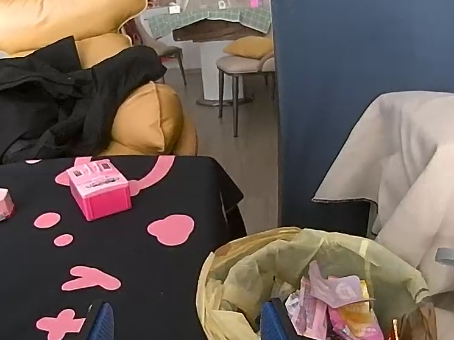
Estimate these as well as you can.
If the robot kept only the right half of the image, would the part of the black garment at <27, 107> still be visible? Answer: no
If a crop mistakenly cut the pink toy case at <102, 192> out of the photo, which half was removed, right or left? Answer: left
